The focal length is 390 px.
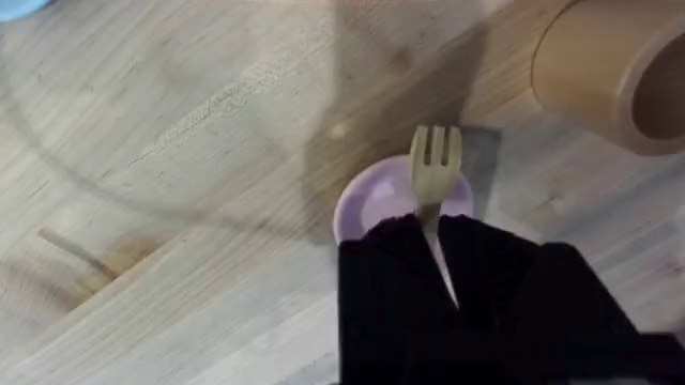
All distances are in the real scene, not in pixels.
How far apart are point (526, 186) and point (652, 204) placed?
3.71 inches

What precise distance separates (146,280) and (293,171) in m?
0.110

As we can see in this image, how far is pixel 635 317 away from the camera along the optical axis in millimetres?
305

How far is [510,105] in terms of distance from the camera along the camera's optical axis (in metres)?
0.204

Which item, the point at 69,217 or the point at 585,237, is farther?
the point at 585,237

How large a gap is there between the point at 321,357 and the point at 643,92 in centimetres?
24.6

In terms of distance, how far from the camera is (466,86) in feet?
0.643

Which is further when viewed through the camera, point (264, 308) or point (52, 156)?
point (264, 308)

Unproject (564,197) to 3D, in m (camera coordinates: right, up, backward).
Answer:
(0.138, -0.001, -0.238)

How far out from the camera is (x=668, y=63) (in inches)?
6.92

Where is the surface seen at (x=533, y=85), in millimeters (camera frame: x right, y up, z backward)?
(98, 57, -198)

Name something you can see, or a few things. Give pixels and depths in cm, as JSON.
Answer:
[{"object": "pink plate", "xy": [369, 203], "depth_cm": 21.7}, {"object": "fork", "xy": [435, 170], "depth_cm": 19.1}]

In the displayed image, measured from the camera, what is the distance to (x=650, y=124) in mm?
170

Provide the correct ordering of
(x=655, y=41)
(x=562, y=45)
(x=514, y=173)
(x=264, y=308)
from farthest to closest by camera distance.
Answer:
1. (x=264, y=308)
2. (x=514, y=173)
3. (x=562, y=45)
4. (x=655, y=41)

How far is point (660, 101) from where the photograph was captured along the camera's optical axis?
0.576 ft

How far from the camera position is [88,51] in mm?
166

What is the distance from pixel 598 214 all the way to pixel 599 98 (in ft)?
0.410

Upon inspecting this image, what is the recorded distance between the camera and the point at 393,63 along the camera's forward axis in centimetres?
18.6
